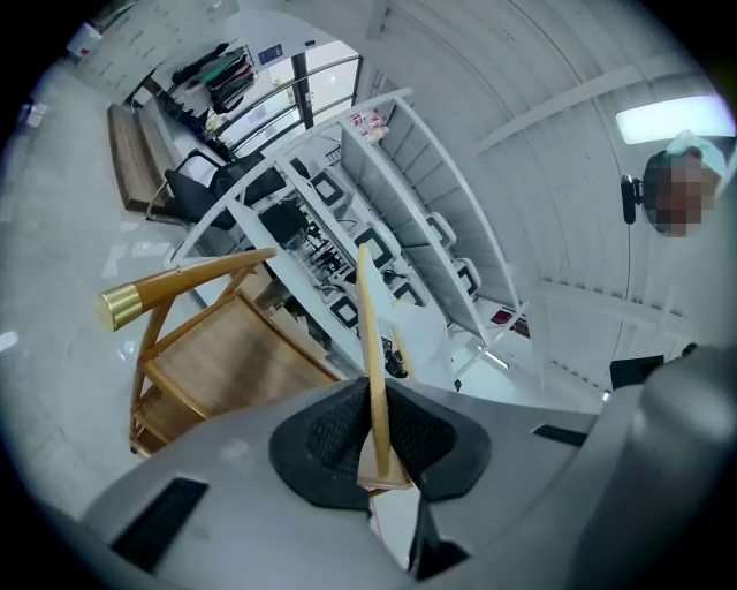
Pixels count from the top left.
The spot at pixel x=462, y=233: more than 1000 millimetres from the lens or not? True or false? true
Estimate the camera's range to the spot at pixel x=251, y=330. About 347 millimetres from the camera.
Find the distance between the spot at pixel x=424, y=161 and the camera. It's roughly 1081 millimetres from the lens.
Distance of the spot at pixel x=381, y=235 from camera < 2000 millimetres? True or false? true
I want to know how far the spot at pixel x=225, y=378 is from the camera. Roughly 218 millimetres from the viewpoint.
